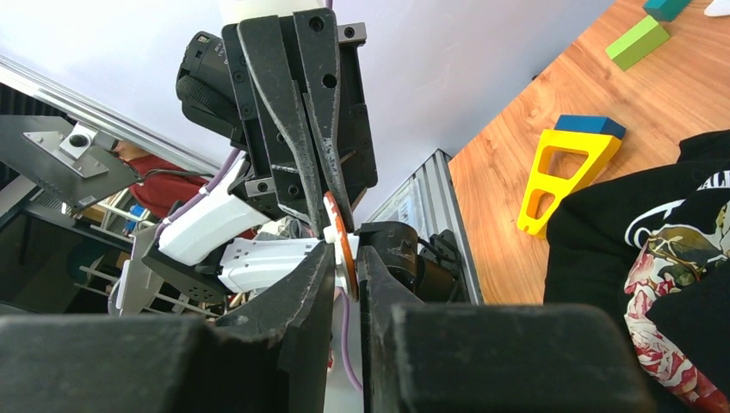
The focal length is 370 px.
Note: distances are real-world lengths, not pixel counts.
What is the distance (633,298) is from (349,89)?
0.233 metres

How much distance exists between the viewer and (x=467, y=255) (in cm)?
51.6

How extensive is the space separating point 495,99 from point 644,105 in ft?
0.937

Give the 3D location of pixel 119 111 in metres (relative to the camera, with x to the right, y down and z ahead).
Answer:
(-0.447, -0.172, 0.676)

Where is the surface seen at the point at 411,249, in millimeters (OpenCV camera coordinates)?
(61, 54, 445)

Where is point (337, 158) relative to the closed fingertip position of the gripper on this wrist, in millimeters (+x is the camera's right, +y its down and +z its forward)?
(-4, -37, 8)

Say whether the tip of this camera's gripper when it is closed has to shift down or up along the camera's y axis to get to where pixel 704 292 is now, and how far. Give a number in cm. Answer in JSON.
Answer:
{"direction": "down", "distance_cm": 2.9}

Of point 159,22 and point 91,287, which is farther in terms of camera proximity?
point 91,287

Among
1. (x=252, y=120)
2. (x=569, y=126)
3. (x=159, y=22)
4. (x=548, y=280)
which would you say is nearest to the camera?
(x=252, y=120)

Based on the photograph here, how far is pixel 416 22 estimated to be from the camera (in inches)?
22.46

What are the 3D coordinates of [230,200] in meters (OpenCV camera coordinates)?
(-0.128, -0.004, 0.360)

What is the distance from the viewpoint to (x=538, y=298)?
0.388 metres

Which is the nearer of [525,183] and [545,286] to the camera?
[545,286]

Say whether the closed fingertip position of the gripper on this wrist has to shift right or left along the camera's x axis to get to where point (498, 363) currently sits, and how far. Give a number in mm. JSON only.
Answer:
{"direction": "right", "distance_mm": 18}

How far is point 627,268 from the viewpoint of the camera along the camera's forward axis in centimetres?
27.6

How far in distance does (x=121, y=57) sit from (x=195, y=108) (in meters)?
0.454

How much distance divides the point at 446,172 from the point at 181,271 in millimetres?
455

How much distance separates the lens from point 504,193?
1.663ft

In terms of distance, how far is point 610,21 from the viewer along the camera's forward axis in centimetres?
48.2

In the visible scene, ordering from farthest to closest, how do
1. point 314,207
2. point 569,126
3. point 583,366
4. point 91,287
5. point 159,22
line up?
point 91,287 > point 159,22 > point 569,126 > point 314,207 > point 583,366

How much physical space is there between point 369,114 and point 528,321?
66.7cm

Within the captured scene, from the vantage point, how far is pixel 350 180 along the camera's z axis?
0.213 metres

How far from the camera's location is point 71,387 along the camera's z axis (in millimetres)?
30

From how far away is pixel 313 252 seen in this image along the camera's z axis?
0.417 ft

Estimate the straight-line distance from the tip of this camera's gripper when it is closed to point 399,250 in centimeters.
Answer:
29.1

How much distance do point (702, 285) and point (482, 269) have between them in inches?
11.07

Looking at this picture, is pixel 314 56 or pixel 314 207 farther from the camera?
pixel 314 56
